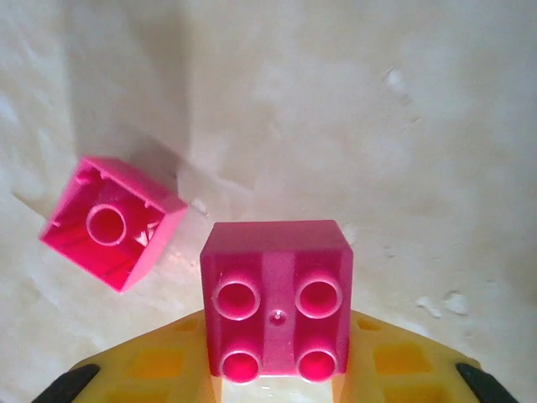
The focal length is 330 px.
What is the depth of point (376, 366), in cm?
6.5
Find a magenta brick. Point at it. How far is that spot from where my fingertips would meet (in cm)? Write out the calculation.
Where the fingertips would meet: pixel (270, 329), depth ≈ 9.3 cm
Magenta brick: pixel (277, 279), depth ≈ 6.6 cm
Forward = object depth - fingertip depth = 6.6 - 9.3 = -2.7 cm
Right of the fingertips ≈ 0.1 cm
Down from the fingertips ≈ -2.1 cm
Distance = √(forward² + right² + down²) = √((-2.7)² + 0.1² + (-2.1)²) = 3.4 cm
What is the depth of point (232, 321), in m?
0.067
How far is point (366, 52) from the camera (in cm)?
11.0
